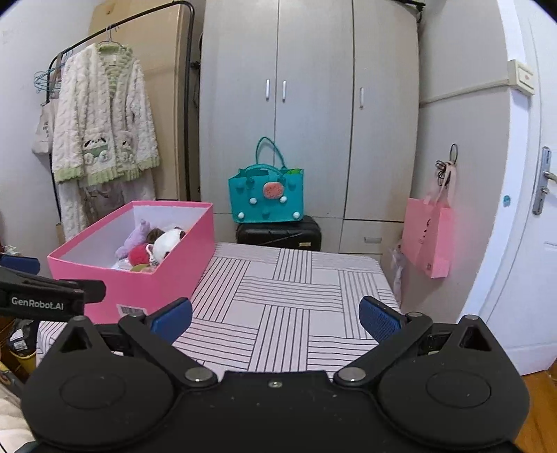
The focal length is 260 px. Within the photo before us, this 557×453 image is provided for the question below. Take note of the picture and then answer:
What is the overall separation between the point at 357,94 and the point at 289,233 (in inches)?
28.16

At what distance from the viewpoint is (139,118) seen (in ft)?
3.35

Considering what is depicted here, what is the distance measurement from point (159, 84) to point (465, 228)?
1.53 m

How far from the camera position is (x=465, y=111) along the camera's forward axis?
2.174ft

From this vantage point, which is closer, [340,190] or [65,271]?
[65,271]

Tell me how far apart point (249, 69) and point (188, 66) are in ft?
1.38

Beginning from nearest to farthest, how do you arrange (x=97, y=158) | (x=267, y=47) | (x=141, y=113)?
(x=97, y=158) → (x=267, y=47) → (x=141, y=113)

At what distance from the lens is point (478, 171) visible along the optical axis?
2.072 ft

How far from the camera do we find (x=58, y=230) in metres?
1.14

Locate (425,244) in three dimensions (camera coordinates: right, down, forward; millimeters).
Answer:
(586, 10, 886)

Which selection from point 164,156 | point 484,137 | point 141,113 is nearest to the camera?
point 484,137

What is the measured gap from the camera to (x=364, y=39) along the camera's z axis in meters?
0.89

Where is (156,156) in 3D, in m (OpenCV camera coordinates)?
(-0.578, -0.418, 1.128)

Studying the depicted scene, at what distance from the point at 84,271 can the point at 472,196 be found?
1015 mm

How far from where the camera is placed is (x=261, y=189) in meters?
1.02

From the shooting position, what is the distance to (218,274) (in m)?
0.48

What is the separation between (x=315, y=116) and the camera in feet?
3.49

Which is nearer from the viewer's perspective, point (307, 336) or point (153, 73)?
point (307, 336)

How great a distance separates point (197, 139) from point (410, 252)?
124.5cm

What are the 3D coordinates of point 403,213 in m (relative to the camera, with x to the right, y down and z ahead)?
(0.671, -0.148, 1.231)

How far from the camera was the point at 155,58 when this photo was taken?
3.330ft

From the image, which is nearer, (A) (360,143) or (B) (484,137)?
(B) (484,137)

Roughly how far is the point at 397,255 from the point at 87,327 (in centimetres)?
133.0
